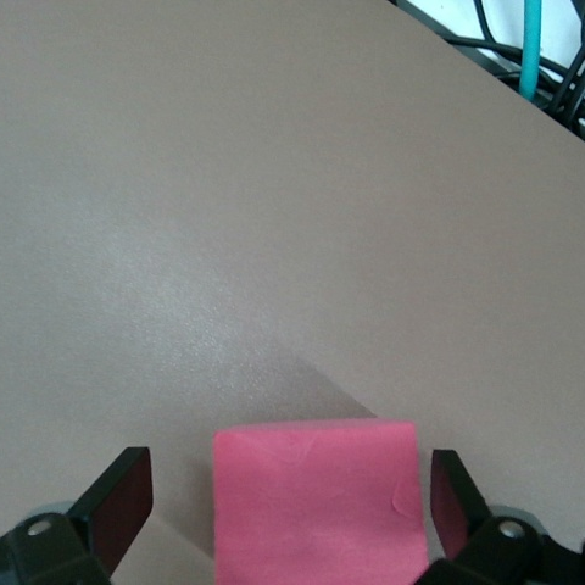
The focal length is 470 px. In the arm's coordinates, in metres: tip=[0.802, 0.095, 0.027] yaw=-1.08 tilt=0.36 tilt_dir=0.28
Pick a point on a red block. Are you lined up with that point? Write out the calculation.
Red block: pixel (317, 500)
Going straight down, the gripper lands at: (291, 476)
Offset right in the picture ≈ 0.007 m
Offset up in the picture ≈ -0.004 m
Picture right, in the arm's axes = (cos(yaw), sin(yaw)) = (cos(-1.08), sin(-1.08)) = (0.471, -0.882)
Picture up, in the arm's axes = (-sin(yaw), cos(yaw)) = (0.882, 0.471)
Move = offset right * picture right + offset up * picture up = 0.007 * (0.471, -0.882) + (-0.004) * (0.882, 0.471) = (0.000, -0.008) m
Goal = tip + move = (0.802, 0.095) + (0.000, -0.008) = (0.802, 0.087) m
Distance to move = sqrt(0.000^2 + (-0.008)^2) = 0.008 m
Lined up (within 0.02 m)? 0.008 < 0.02, so yes
